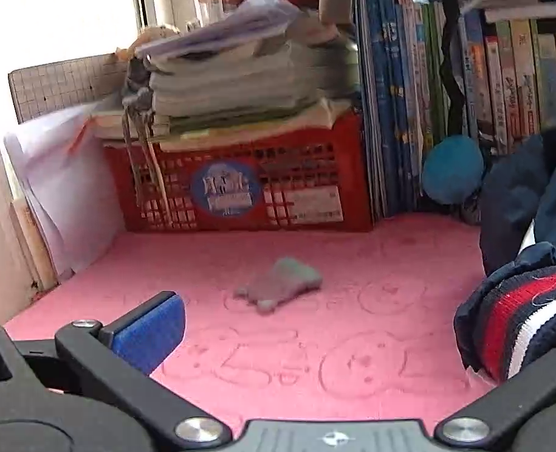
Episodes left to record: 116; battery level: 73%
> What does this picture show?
A gripper reaches over a pink surface with a small greyish object on it, in front of a red basket piled with papers and a row of books.
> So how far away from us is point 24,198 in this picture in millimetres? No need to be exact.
511
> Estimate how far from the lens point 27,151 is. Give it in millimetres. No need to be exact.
503
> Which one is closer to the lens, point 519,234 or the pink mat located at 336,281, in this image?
point 519,234
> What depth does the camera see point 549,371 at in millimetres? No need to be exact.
70
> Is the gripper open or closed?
It is open.
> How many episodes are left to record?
116 episodes
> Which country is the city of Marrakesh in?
Marrakesh is in Morocco.
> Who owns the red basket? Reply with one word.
Unknown
